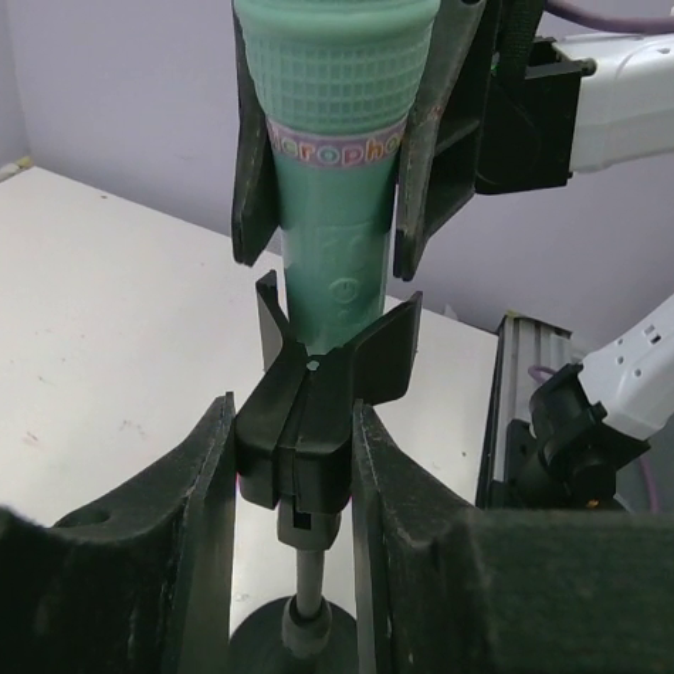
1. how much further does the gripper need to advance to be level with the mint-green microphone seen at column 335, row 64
3.7 cm.
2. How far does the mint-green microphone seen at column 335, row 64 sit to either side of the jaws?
0.9 cm right.
